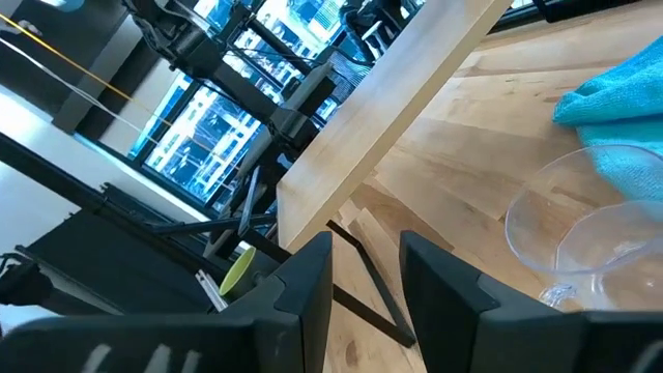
As far as I can tell, pixel (x=74, y=230) is 268.0 centimetres from the camera.
In camera coordinates, pixel (x=258, y=158) has a depth of 104.1 centimetres.
The depth at pixel (x=18, y=57) is 289.4 centimetres.
The depth of pixel (x=527, y=289) is 24.3 centimetres.
Measured from the camera, pixel (x=208, y=57) is 65.0 centimetres away.
